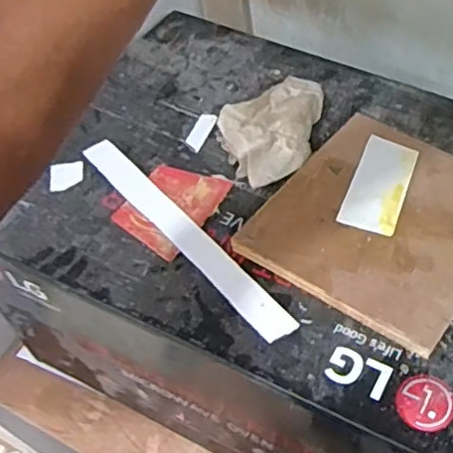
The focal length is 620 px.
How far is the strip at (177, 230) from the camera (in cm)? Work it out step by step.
Opposite edges: (94, 144), (285, 335)
Actual size ≈ 26.5 cm
Size in pixels = sqrt((285 - 94)^2 + (335 - 144)^2) = 270 px
Depth = focal length * actual size / size in pixels = 620 * 26.5 / 270 = 60.9 cm
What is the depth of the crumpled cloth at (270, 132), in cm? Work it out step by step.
Opposite edges: (219, 141), (323, 93)
Actual size ≈ 12.5 cm
Size in pixels = sqrt((323 - 219)^2 + (141 - 93)^2) = 115 px
Depth = focal length * actual size / size in pixels = 620 * 12.5 / 115 = 67.4 cm
